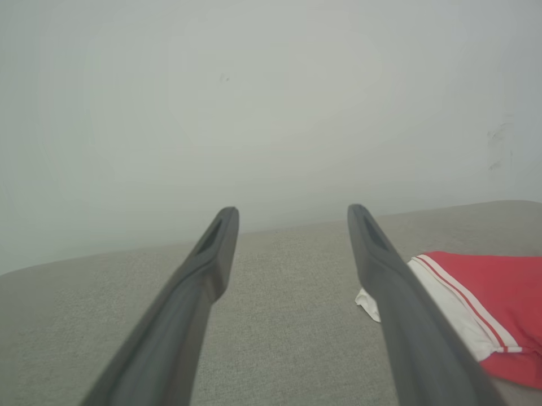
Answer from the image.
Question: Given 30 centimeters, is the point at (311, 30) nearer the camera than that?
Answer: no

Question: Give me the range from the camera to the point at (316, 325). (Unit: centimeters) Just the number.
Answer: 29.3

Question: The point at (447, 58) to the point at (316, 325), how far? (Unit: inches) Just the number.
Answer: 26.3

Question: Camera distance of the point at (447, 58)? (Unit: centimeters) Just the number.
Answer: 59.0

